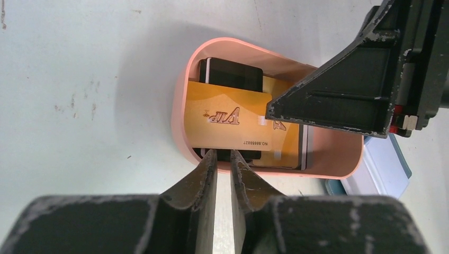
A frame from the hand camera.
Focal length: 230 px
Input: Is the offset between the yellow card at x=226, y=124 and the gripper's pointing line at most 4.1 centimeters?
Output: Yes
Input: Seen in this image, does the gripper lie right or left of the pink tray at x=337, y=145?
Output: Left
